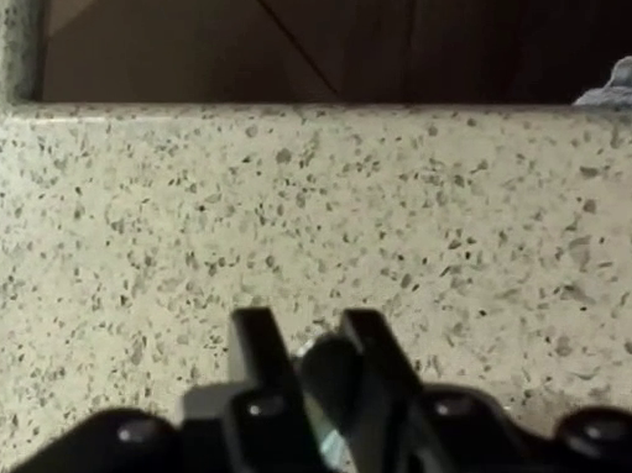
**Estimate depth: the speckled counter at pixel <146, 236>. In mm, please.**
347 mm

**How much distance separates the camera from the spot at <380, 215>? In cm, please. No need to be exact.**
33 cm

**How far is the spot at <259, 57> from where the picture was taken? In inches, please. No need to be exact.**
31 in

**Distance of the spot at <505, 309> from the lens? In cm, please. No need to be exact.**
32 cm

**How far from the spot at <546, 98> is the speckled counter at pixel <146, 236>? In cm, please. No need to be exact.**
92 cm

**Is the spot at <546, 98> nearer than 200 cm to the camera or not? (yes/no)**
yes

